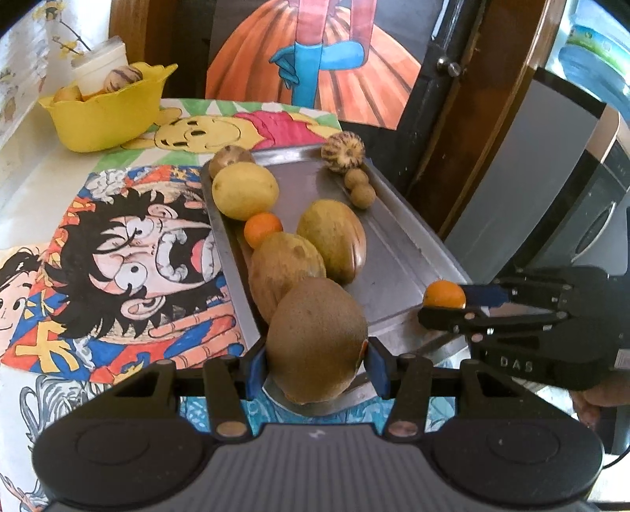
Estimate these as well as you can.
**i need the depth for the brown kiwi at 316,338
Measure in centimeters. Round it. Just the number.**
12

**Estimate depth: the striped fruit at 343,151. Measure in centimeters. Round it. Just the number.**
31

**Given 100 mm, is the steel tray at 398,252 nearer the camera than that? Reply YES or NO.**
NO

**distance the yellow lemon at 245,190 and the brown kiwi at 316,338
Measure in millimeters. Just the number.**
158

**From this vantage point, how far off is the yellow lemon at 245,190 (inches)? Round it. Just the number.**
9

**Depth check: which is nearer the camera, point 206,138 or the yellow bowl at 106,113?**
yellow bowl at 106,113

